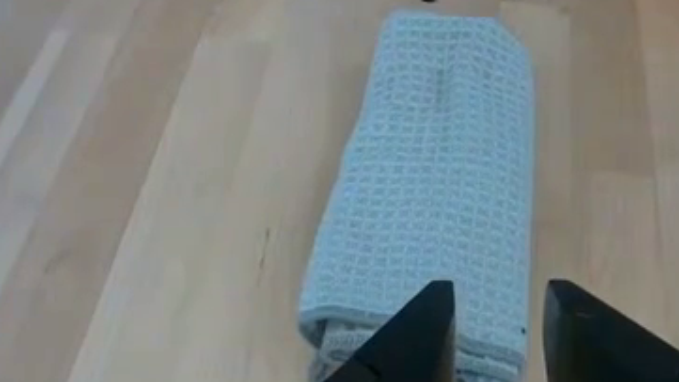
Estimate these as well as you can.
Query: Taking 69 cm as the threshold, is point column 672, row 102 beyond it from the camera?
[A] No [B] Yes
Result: [A]
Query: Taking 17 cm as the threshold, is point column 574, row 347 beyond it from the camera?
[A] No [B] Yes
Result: [A]
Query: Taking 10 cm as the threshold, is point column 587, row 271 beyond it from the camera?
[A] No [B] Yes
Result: [B]
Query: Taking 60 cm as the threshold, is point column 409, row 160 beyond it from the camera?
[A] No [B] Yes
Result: [A]
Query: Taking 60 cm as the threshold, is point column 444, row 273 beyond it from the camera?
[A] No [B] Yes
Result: [A]
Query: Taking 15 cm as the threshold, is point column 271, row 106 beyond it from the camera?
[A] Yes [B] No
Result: [A]
